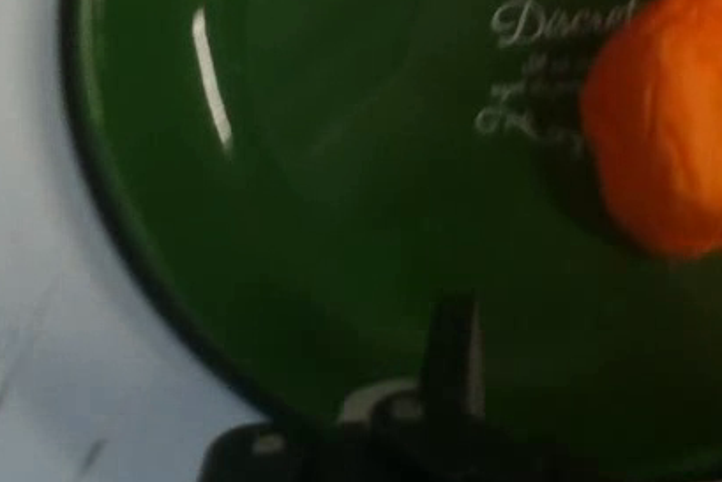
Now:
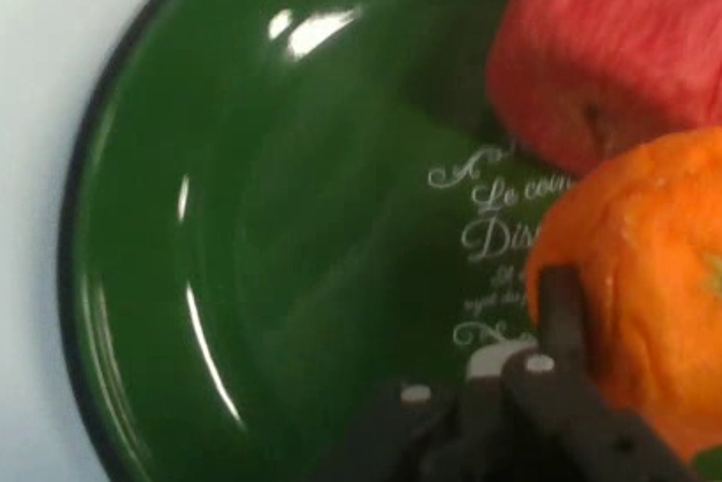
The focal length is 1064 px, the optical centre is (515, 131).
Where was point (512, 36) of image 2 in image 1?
out of view
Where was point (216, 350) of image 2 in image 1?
[230, 118]
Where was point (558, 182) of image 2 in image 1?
out of view
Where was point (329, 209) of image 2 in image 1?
out of view
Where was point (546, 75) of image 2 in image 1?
out of view
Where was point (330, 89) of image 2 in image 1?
out of view
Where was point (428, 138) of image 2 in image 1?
out of view
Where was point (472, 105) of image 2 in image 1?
out of view
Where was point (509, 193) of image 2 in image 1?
out of view
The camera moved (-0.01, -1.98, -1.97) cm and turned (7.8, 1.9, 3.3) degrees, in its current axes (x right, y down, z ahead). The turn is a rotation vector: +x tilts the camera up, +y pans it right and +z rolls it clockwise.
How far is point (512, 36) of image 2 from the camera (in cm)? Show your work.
Same point in image 1: out of view, so can't triangulate
Depth by eye ≈ 26.1 cm
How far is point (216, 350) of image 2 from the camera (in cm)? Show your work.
Same point in image 1: (230, 118)
Lens distortion: small
Corrected for the turn = (230, 118) rotated by (-7.8, -1.9, -3.3) degrees = (193, 282)
Shift in y = 282 - 350 = -68 px
Pixels from centre = 282 - 131 = 151 px
Depth = (focal length · move down - pixels from centre · move ahead) / shift = (1064 · (-1.98) - 151 · (-1.97)) / (-68) = (-2106.72 - (-297.47)) / (-68) = -1809.25 / (-68) = 26.6 cm
